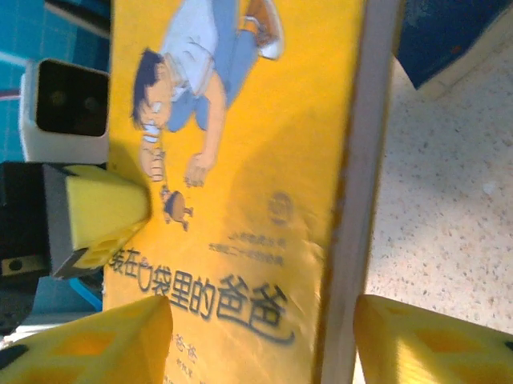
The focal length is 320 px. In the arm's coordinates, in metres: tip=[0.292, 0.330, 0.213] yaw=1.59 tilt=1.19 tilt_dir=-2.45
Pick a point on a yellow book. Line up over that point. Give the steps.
Yellow book: pixel (236, 104)
Spot straight below the gripper: (271, 311)
Error right in the picture ~ 0.006 m, ignoring height (the point only appears left of the landing spot because of the viewpoint)
Error up in the picture ~ 0.064 m
Picture right, in the arm's axes = (cos(yaw), sin(yaw)) = (cos(1.59), sin(1.59)) = (-0.019, 1.000)
Picture up, in the arm's axes = (-sin(yaw), cos(yaw)) = (-1.000, -0.019)
Move = error right * picture right + error up * picture up = 0.006 * (-0.019, 1.000) + 0.064 * (-1.000, -0.019) = (-0.064, 0.005) m
Target = tip + move = (0.292, 0.330) + (-0.064, 0.005) = (0.228, 0.335) m
Distance to move = sqrt((-0.064)**2 + 0.005**2) = 0.064 m
Lined up to begin with (within 0.02 m)? 0.064 >= 0.02, so no
